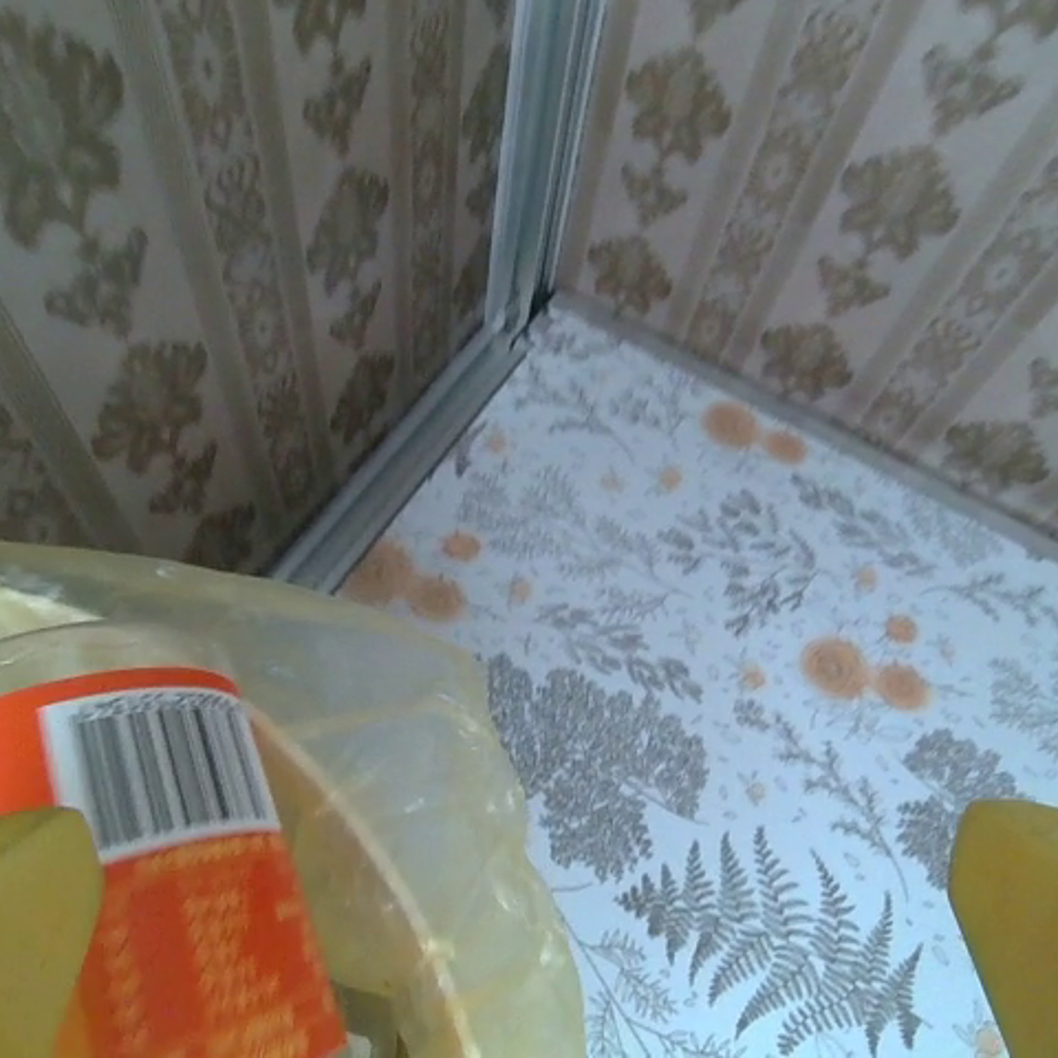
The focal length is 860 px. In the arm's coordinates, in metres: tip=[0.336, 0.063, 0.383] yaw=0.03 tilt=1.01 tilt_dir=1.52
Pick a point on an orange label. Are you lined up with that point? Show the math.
Orange label: at (221, 957)
Spot straight below the gripper: (471, 928)
Offset right in the picture ≈ -0.036 m
Offset up in the picture ≈ -0.009 m
Picture right, in the arm's axes = (cos(yaw), sin(yaw)) = (cos(0.03), sin(0.03)) = (1.000, 0.030)
Picture up, in the arm's axes = (-sin(yaw), cos(yaw)) = (-0.030, 1.000)
Move = offset right × picture right + offset up × picture up = -0.036 × (1.000, 0.030) + (-0.009) × (-0.030, 1.000) = (-0.036, -0.010) m
Target = tip + move = (0.336, 0.063) + (-0.036, -0.010) = (0.300, 0.053) m
Distance to move = √((-0.036)² + (-0.010)²) = 0.037 m
Lined up (within 0.02 m)? 0.037 ≥ 0.02, so no
